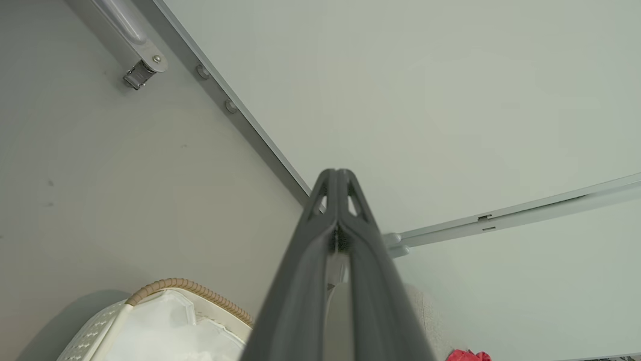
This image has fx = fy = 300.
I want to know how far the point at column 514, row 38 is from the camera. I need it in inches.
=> About 21.0 in from the camera.
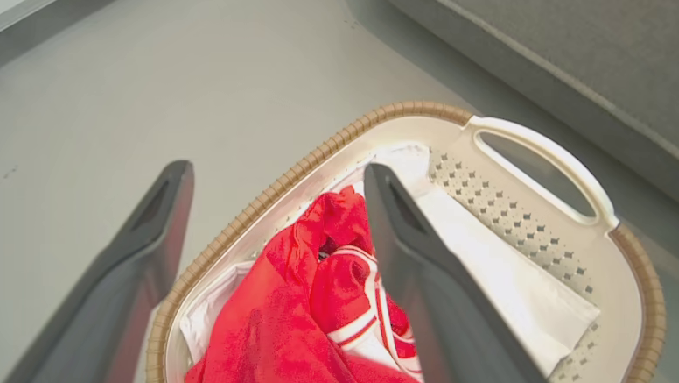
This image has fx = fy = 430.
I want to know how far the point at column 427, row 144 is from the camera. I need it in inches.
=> About 13.5 in from the camera.
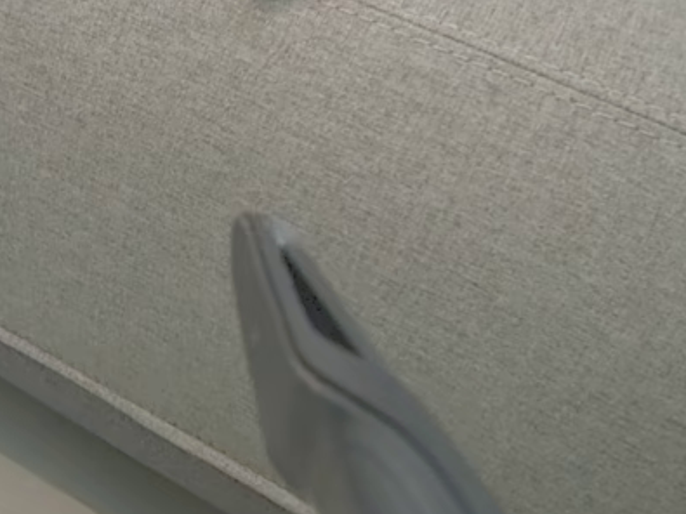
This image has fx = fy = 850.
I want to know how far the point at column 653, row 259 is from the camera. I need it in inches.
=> About 12.5 in from the camera.
